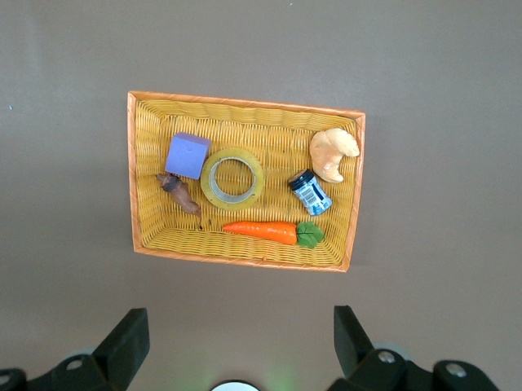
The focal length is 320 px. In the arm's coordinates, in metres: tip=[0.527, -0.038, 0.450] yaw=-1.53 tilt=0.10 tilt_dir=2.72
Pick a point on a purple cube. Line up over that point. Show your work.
Purple cube: at (189, 150)
Where the gripper would land: (264, 184)
Error right in the picture ≈ -0.124 m
Error up in the picture ≈ 0.062 m
Picture right, in the arm's axes = (cos(yaw), sin(yaw)) = (cos(-1.53), sin(-1.53)) = (0.041, -0.999)
Picture up, in the arm's axes = (-sin(yaw), cos(yaw)) = (0.999, 0.041)
Move = error right × picture right + error up × picture up = -0.124 × (0.041, -0.999) + 0.062 × (0.999, 0.041) = (0.057, 0.126) m
Target = tip + move = (0.527, -0.038) + (0.057, 0.126) = (0.584, 0.088) m
Length of the move = √(0.057² + 0.126²) = 0.138 m
Lined up to begin with (within 0.02 m)? 0.138 ≥ 0.02, so no
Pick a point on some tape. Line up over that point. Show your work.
Tape: at (222, 199)
Where the gripper would land: (264, 184)
Error right in the picture ≈ -0.077 m
Error up in the picture ≈ -0.030 m
Picture right, in the arm's axes = (cos(yaw), sin(yaw)) = (cos(-1.53), sin(-1.53)) = (0.041, -0.999)
Picture up, in the arm's axes = (-sin(yaw), cos(yaw)) = (0.999, 0.041)
Move = error right × picture right + error up × picture up = -0.077 × (0.041, -0.999) + (-0.030) × (0.999, 0.041) = (-0.033, 0.076) m
Target = tip + move = (0.527, -0.038) + (-0.033, 0.076) = (0.494, 0.038) m
Length of the move = √((-0.033)² + 0.076²) = 0.083 m
Lined up to begin with (within 0.02 m)? 0.083 ≥ 0.02, so no
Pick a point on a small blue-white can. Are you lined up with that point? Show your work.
Small blue-white can: at (305, 186)
Where the gripper would land: (264, 184)
Error right in the picture ≈ 0.073 m
Error up in the picture ≈ -0.006 m
Picture right, in the arm's axes = (cos(yaw), sin(yaw)) = (cos(-1.53), sin(-1.53)) = (0.041, -0.999)
Picture up, in the arm's axes = (-sin(yaw), cos(yaw)) = (0.999, 0.041)
Move = error right × picture right + error up × picture up = 0.073 × (0.041, -0.999) + (-0.006) × (0.999, 0.041) = (-0.003, -0.073) m
Target = tip + move = (0.527, -0.038) + (-0.003, -0.073) = (0.524, -0.111) m
Length of the move = √((-0.003)² + (-0.073)²) = 0.073 m
Lined up (within 0.02 m)? 0.073 ≥ 0.02, so no
